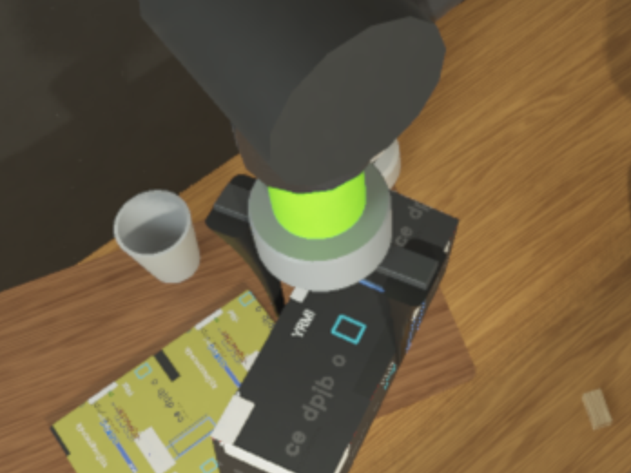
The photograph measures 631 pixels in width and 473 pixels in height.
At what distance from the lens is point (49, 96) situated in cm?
136.4

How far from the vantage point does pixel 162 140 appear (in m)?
1.564

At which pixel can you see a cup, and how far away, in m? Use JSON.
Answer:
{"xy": [156, 232], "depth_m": 1.076}

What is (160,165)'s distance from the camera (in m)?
1.606

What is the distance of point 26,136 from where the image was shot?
139.2cm

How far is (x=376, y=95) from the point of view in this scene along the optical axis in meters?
0.408

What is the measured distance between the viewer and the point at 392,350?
0.634 m

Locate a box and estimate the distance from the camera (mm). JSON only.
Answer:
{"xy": [321, 381], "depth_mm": 625}

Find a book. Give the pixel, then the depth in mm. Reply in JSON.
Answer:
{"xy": [164, 428], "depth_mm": 997}

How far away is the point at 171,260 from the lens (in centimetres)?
101.7

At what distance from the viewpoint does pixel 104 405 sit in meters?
1.016
